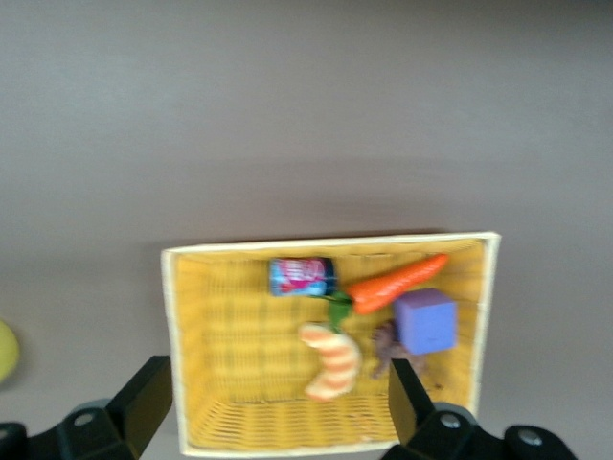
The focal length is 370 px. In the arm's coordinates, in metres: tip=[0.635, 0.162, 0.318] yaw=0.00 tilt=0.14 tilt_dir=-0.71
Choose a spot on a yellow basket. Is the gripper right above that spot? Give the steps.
Yellow basket: pixel (243, 368)
Where the gripper would land: (270, 226)
Error right in the image ≈ -0.044 m
Error up in the image ≈ -0.199 m
Image right, in the arm's axes = (cos(yaw), sin(yaw)) = (cos(0.00), sin(0.00)) = (1.000, 0.000)
Image up, in the arm's axes = (-sin(yaw), cos(yaw)) = (0.000, 1.000)
Move = error right · image right + error up · image up = -0.044 · (1.000, 0.000) + (-0.199) · (0.000, 1.000) = (-0.044, -0.199) m
New position = tip + move = (0.635, 0.162) + (-0.044, -0.199) = (0.591, -0.037) m
Distance to move = √((-0.044)² + (-0.199)²) = 0.204 m
Lined up (within 0.02 m)? 0.204 ≥ 0.02, so no
